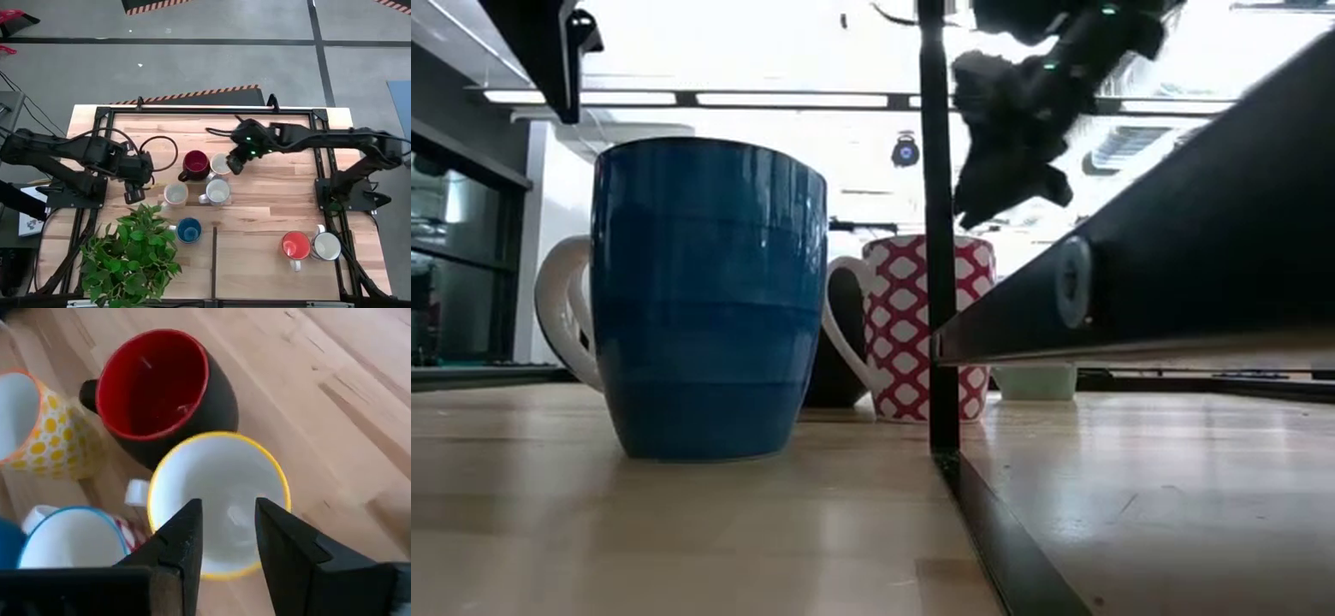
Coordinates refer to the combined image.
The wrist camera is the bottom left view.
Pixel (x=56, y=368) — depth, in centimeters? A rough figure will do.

Approximately 37 centimeters.

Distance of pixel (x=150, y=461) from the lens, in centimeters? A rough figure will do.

Approximately 21 centimeters.

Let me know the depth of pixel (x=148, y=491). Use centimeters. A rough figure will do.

Approximately 17 centimeters.

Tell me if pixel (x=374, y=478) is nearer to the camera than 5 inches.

No.

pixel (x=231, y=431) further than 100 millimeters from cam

Yes.

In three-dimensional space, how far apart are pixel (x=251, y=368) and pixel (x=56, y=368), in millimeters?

Approximately 262 millimeters.

